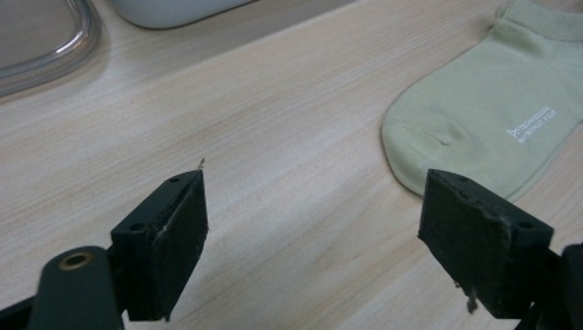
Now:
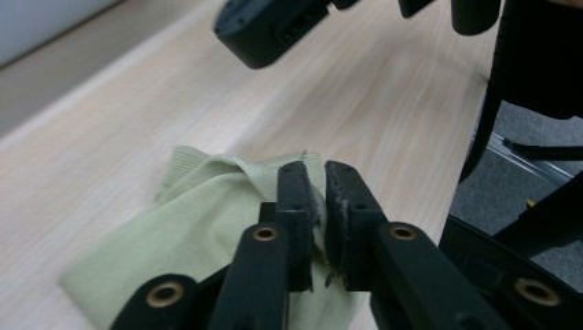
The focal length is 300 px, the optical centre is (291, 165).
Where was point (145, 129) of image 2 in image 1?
[441, 16]
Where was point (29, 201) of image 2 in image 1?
[384, 30]
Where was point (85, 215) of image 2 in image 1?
[414, 46]
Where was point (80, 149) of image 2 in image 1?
[406, 15]
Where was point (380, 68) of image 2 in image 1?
out of view
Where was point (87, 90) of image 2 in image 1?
out of view
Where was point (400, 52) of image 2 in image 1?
out of view
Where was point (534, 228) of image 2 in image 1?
out of view
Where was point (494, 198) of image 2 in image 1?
out of view
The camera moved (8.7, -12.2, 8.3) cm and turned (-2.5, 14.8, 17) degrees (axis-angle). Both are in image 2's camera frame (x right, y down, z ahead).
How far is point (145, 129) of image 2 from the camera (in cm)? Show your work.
Match in image 1: (441, 16)
Lens distortion: small
Corrected for the turn = (441, 16) rotated by (2.5, -14.8, -17) degrees = (309, -14)
Shift in x = 309 - 145 = 164 px
Pixels from centre = 309 - 291 = 18 px
Depth = (focal length * move right - pixels from centre * move ahead) / shift = (300 * 8.7 - 18 * 8.3) / 164 = (2610 - 149.4) / 164 = 2460.6 / 164 = 15.0 cm
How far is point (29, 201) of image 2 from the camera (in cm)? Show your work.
Match in image 1: (384, 30)
Lens distortion: small
Corrected for the turn = (384, 30) rotated by (2.5, -14.8, -17) degrees = (261, 8)
Shift in x = 261 - 29 = 232 px
Pixels from centre = 261 - 291 = -30 px
Depth = (focal length * move right - pixels from centre * move ahead) / shift = (300 * 8.7 - (-30) * 8.3) / 232 = (2610 - (-249)) / 232 = 2859 / 232 = 12.3 cm
